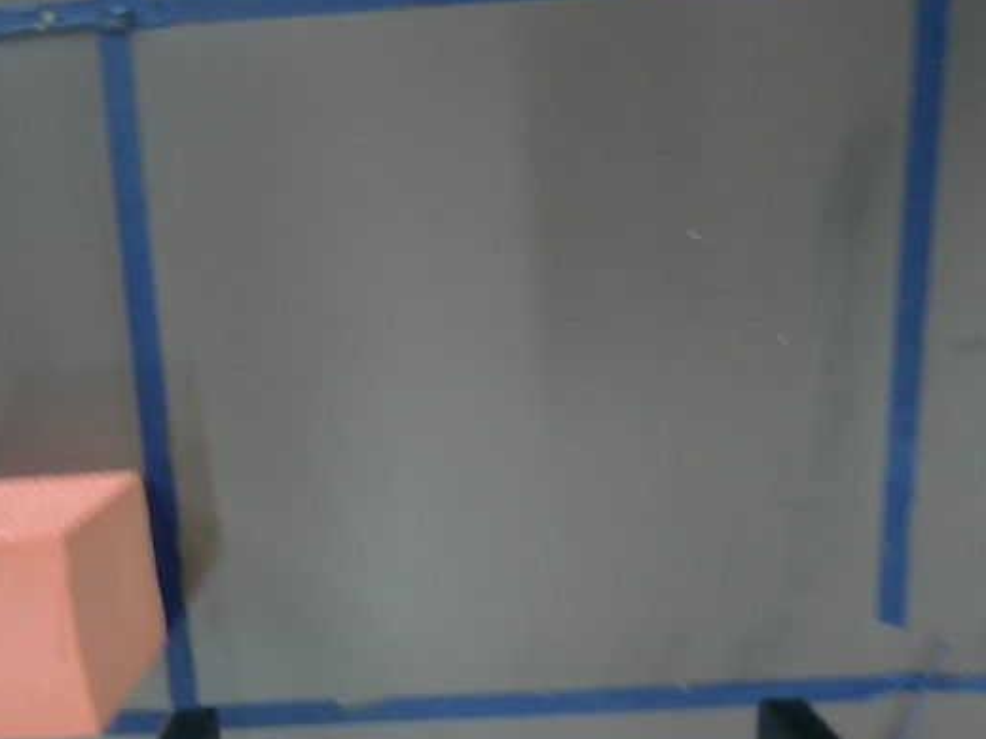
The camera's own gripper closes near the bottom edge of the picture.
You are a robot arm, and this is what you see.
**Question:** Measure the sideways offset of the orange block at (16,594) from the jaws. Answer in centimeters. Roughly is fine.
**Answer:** 12cm to the left

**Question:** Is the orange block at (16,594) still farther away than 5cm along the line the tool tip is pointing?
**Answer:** yes

